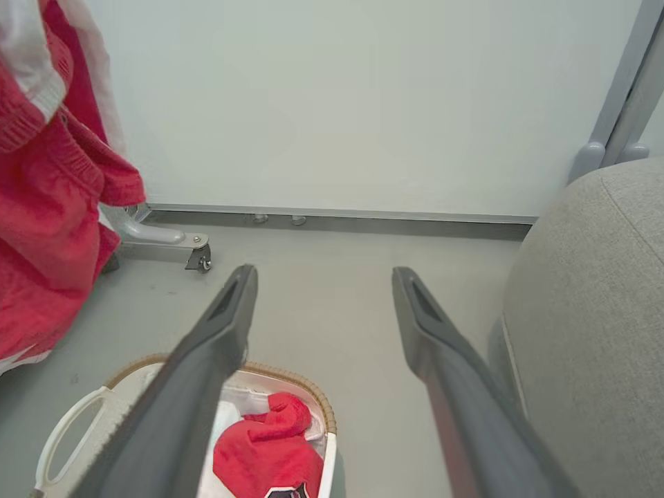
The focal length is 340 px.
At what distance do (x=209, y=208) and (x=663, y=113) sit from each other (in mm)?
875

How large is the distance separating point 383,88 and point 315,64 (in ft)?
0.395

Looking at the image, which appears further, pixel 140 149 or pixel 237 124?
pixel 140 149

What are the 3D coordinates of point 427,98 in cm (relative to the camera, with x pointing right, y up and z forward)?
(16.0, 25.2, 57.5)

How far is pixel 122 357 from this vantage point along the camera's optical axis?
0.604m

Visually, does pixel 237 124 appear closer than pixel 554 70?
No

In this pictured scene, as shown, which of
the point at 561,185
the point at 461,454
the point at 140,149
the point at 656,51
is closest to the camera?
the point at 461,454

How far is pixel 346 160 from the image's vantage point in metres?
0.676

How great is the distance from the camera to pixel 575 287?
1.022 feet

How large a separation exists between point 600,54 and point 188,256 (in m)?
0.850

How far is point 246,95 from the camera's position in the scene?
2.025 feet

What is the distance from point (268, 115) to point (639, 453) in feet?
2.141

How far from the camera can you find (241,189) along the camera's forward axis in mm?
766

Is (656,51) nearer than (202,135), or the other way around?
(656,51)

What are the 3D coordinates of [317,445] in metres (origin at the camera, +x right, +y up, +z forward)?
(-0.016, -0.218, 0.374)

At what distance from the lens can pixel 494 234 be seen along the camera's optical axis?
2.545ft

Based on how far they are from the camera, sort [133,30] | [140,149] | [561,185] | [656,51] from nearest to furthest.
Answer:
[656,51] < [133,30] < [561,185] < [140,149]

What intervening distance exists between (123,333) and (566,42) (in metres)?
0.898

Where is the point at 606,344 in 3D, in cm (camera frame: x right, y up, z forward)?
(20.9, -7.3, 26.4)

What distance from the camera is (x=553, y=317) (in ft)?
1.095

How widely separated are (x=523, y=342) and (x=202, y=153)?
66.9 centimetres

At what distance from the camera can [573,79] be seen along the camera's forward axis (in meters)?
0.523

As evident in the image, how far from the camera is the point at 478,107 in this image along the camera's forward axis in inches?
22.51
